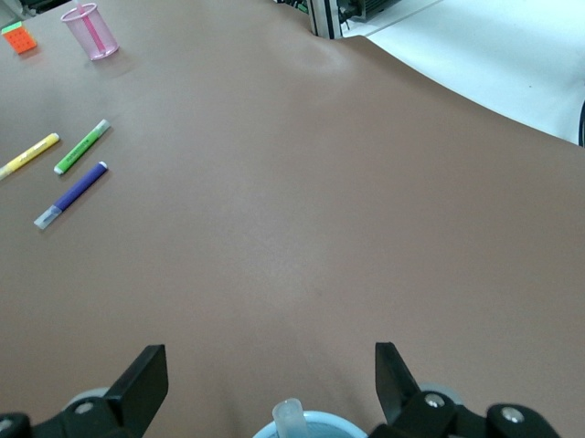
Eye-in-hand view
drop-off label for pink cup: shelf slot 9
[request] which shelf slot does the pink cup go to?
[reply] The pink cup goes to shelf slot 9.
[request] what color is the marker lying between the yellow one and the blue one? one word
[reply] Green
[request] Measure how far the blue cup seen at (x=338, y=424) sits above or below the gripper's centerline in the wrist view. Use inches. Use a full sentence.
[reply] Looking through the wrist camera, the vertical separation between the gripper's forward line and the blue cup seen at (x=338, y=424) is 2.0 inches down.
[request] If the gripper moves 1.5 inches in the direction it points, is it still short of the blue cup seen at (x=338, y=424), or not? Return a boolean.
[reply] false
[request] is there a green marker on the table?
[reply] Yes, there's a green marker on the table.
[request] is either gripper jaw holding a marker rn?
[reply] No, neither is.
